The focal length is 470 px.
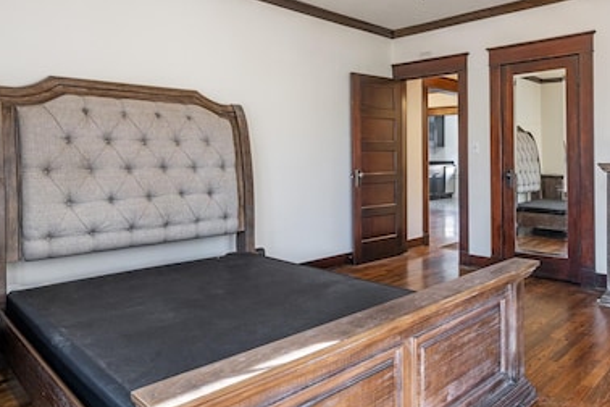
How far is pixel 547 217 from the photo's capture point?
13.4 ft

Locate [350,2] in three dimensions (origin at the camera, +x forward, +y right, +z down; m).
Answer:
(4.21, 0.43, -1.87)

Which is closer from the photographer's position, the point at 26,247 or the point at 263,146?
the point at 26,247

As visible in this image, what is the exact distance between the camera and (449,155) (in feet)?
38.5

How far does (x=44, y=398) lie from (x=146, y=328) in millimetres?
423

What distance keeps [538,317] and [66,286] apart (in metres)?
2.91

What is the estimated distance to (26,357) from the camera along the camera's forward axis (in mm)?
2106

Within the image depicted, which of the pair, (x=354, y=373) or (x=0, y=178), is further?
(x=0, y=178)

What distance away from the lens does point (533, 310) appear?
334 centimetres

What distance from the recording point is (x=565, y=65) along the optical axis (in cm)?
384

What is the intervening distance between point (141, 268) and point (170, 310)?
116cm

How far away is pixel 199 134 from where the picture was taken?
3.36 m

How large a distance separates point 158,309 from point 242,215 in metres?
1.47

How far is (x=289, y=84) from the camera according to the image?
4241mm

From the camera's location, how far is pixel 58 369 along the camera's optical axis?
72.4 inches

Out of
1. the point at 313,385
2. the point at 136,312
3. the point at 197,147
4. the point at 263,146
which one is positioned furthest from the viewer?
the point at 263,146

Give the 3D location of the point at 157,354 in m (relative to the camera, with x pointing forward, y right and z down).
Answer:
(1.62, -0.46, 0.47)

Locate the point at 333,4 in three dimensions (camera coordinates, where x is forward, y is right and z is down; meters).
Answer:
(4.26, 0.27, -1.87)

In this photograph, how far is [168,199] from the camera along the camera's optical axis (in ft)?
10.5

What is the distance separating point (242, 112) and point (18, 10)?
150 cm

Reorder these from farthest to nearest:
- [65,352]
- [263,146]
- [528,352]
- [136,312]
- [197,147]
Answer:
[263,146] > [197,147] > [528,352] > [136,312] > [65,352]

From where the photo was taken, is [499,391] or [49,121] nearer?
[499,391]

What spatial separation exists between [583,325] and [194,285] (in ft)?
8.09
